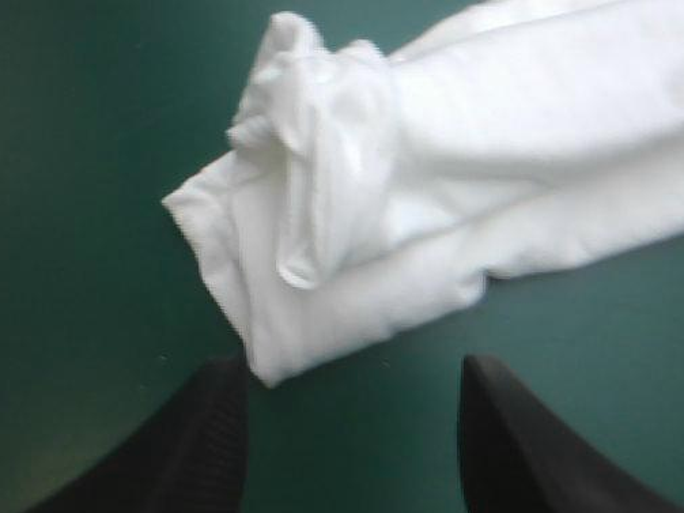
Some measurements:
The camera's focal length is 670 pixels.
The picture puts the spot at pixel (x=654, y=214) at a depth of 0.257 metres.
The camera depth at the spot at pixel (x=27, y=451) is 0.265 metres.
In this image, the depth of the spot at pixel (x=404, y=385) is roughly 0.259 metres.
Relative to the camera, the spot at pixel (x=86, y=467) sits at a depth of 0.263 metres.
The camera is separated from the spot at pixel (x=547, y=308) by 0.259 metres.
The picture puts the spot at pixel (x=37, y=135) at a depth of 0.277 metres.
